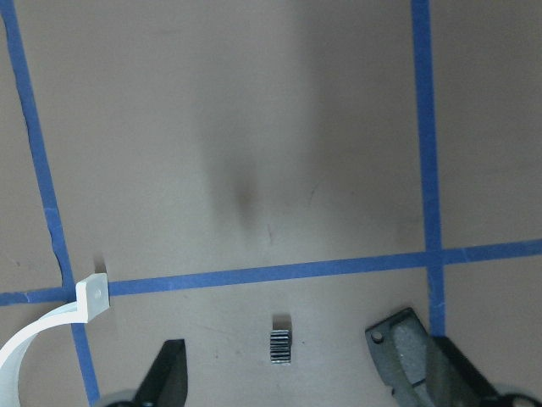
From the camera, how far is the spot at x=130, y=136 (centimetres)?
about 24 centimetres
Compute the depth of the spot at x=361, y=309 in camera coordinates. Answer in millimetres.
about 255 millimetres
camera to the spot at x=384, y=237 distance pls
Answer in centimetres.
about 25 centimetres
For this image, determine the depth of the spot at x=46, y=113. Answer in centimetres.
about 24 centimetres
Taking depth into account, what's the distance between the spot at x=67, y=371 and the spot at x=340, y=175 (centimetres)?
about 23 centimetres
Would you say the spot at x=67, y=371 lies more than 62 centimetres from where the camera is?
nope
